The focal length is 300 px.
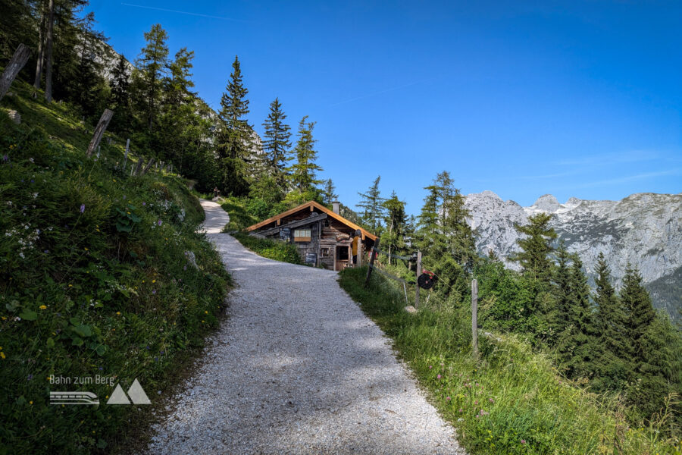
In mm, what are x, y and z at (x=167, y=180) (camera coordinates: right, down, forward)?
(-12010, -3232, 20609)

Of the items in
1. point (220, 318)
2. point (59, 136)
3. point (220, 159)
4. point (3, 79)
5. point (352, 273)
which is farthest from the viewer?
point (220, 159)

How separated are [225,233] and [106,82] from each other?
35344 millimetres

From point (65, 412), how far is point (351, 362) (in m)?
3.91

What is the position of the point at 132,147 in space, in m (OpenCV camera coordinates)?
(-21.41, -8.23, 30.58)

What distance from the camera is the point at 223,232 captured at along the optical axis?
23.0 m

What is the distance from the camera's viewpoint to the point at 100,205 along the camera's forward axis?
4.47 meters

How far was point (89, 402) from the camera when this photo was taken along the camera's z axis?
281 centimetres

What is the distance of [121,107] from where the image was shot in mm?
36000

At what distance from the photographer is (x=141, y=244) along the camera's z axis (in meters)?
5.22

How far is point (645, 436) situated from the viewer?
159 inches

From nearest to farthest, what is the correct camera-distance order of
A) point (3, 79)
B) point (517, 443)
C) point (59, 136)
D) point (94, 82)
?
point (517, 443) → point (3, 79) → point (59, 136) → point (94, 82)

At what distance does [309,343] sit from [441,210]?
3610 cm

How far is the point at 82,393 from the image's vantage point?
281cm

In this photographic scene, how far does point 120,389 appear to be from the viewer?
320cm

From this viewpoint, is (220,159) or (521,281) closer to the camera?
(521,281)

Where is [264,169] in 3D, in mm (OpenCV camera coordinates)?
(-11519, -8682, 44500)

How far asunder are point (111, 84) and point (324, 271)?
4284 cm

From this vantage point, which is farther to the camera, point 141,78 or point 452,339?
point 141,78

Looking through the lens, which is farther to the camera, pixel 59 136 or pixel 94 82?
pixel 94 82

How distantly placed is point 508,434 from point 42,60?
1530 inches

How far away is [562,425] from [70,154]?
29.5 ft

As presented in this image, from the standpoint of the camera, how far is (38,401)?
2445 millimetres
